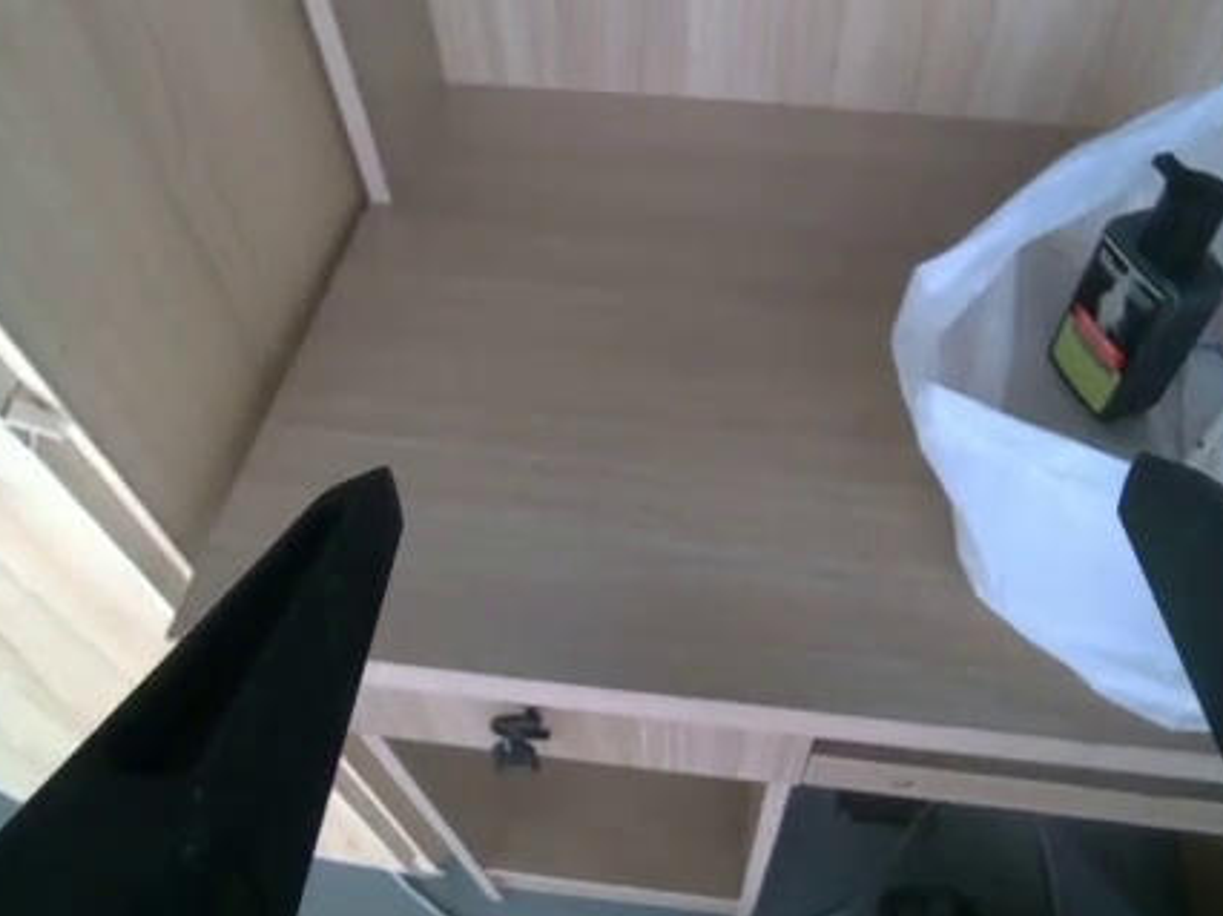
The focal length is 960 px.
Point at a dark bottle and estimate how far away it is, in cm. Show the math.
Position in the image: (1149, 288)
Edge pixels: (1092, 408), (1207, 177)
Size in the image = sqrt((1207 - 1092)^2 + (408 - 177)^2) = 258 px
Real size ≈ 13.0 cm
Depth = focal length * real size / size in the image = 960 * 13.0 / 258 = 48.4 cm
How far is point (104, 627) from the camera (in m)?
0.572
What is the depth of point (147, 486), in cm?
48.0
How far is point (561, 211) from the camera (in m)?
0.634
